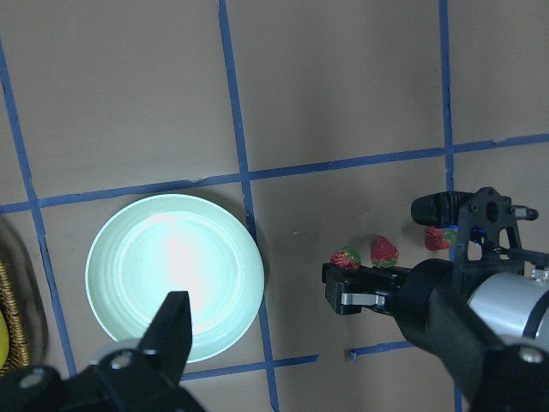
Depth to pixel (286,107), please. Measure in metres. 0.449 m.
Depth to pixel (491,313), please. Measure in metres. 0.251 m.
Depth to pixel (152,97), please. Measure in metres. 0.438 m.
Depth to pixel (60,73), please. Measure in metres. 0.428 m.
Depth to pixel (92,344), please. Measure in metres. 0.485 m.
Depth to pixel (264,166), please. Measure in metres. 0.458 m.
